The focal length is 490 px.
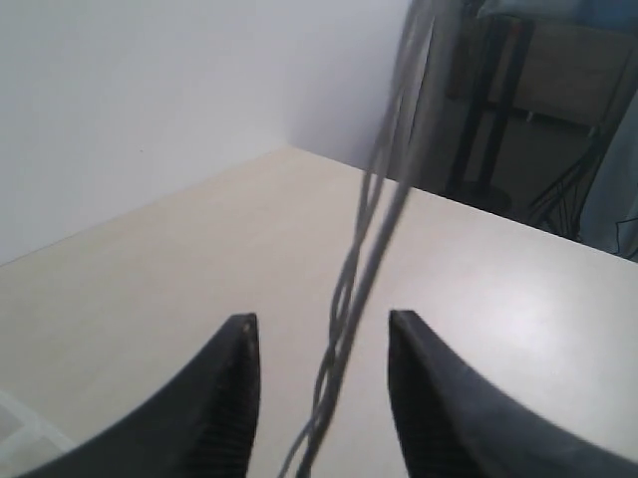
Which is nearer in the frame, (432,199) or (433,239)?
(433,239)

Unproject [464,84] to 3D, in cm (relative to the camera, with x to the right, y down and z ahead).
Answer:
(100.6, -90.8, 338.1)

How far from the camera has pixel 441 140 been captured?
316.2 cm

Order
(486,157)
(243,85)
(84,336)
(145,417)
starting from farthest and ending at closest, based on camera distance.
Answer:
1. (486,157)
2. (243,85)
3. (84,336)
4. (145,417)

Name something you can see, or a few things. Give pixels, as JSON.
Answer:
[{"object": "earphone cable", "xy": [341, 329]}]

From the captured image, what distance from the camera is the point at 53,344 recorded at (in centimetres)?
44.0

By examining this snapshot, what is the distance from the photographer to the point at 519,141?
3510mm

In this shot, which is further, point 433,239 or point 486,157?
point 486,157

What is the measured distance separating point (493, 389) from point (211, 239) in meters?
0.559

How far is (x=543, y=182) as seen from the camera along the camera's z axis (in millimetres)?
2909

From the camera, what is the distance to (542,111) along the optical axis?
3.418 m

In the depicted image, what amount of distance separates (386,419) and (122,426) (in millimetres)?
375

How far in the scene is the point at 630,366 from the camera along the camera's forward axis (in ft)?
1.636

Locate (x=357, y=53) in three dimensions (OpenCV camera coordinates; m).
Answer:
(0.084, -0.343, 1.035)

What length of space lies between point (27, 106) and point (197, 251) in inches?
9.11

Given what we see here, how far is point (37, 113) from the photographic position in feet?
1.645

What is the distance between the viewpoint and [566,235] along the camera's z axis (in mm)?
2156

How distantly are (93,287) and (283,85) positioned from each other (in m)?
0.485
